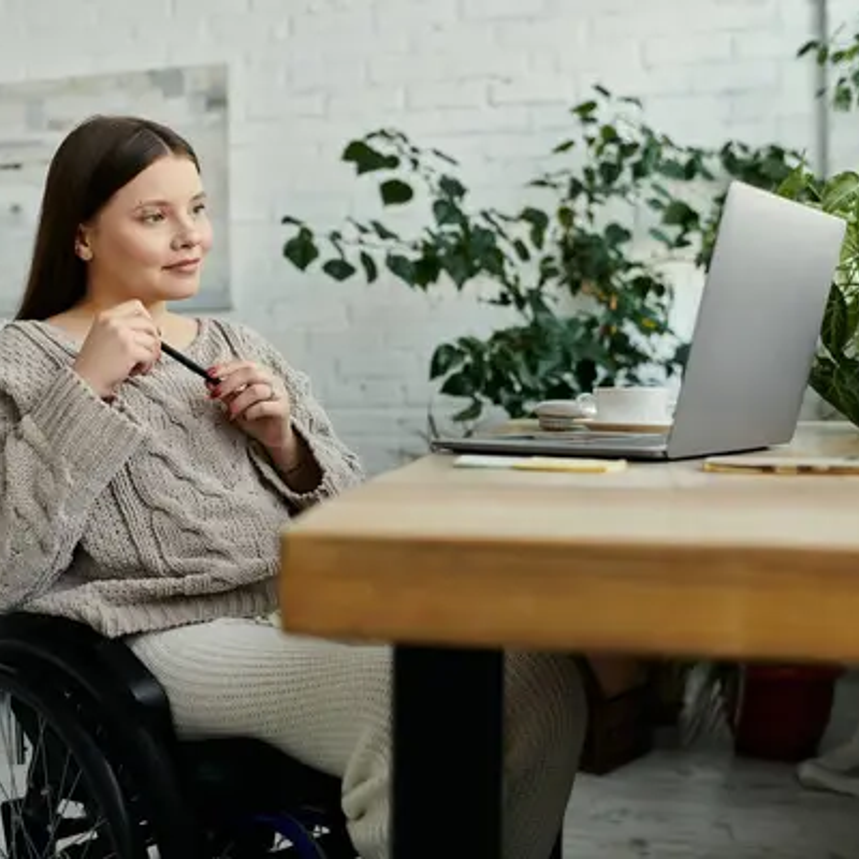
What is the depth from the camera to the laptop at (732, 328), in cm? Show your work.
Opposite edges: (501, 453), (793, 200)
Physical size across the view: about 32.6 cm
Apparent size = sqrt((793 - 501)^2 + (453 - 200)^2) = 386 px
Focal length: about 1350 px
Depth = focal length * physical size / apparent size = 1350 * 32.6 / 386 = 114.0 cm
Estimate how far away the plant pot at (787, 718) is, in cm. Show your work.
Opposite edges: (735, 712), (830, 712)
Physical size across the view: about 20.2 cm
Apparent size = 830 - 735 = 95 px
Depth = focal length * physical size / apparent size = 1350 * 20.2 / 95 = 287.1 cm
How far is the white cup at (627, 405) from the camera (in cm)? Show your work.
Opposite edges: (591, 401), (672, 401)
Physical size across the view: about 8.9 cm
Apparent size = 672 - 591 = 81 px
Depth = focal length * physical size / apparent size = 1350 * 8.9 / 81 = 148.3 cm
